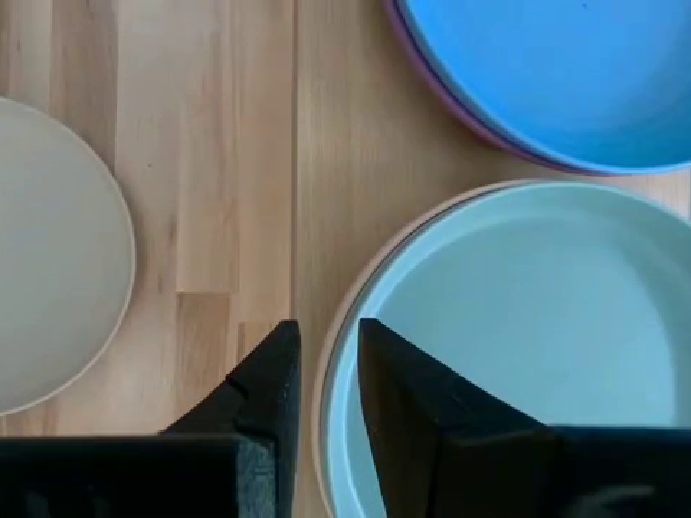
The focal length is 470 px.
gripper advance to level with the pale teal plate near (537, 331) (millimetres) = 78
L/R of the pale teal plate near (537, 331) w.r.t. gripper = right
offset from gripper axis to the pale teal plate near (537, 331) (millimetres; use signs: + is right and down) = (95, 41)
